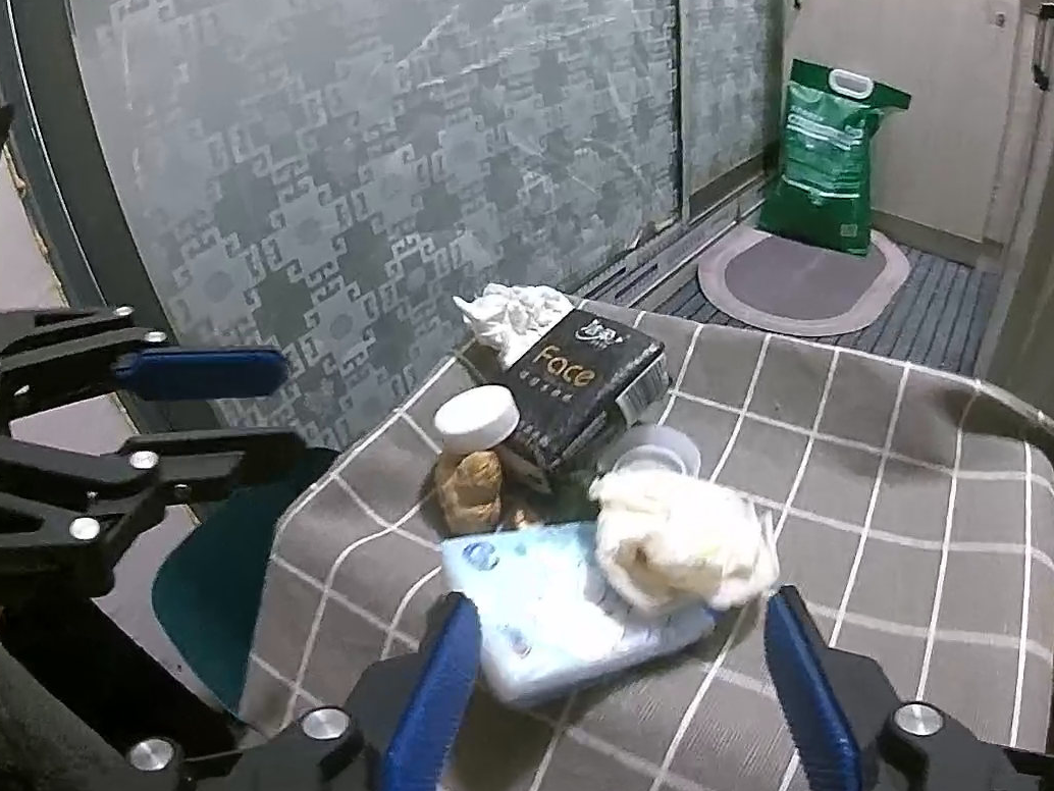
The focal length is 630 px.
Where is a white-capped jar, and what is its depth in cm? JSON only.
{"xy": [477, 418], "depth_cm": 22.1}
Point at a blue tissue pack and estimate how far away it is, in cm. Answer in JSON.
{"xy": [562, 617], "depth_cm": 17.1}
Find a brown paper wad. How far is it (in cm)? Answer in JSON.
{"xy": [470, 489], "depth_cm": 21.7}
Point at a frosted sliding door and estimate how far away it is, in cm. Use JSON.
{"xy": [368, 56], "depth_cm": 50.6}
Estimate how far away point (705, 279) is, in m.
1.215
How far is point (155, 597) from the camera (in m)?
0.383
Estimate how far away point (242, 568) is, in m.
0.494
